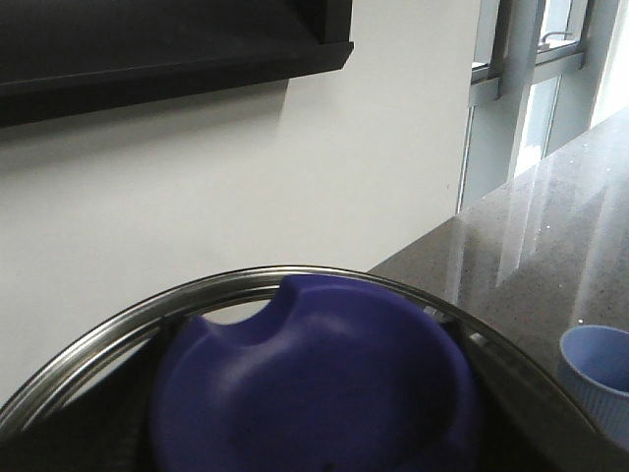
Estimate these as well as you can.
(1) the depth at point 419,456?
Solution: 0.091 meters
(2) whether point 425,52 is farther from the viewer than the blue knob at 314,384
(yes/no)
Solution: yes
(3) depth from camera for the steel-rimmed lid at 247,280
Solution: 0.192 meters
